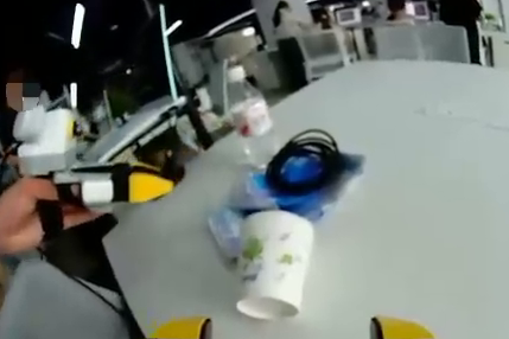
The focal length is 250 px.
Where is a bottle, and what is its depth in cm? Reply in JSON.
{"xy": [245, 102], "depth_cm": 36.3}
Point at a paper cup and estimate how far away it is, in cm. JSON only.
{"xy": [277, 237], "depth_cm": 21.2}
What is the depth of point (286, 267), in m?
0.197
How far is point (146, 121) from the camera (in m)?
0.459
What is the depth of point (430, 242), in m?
0.218
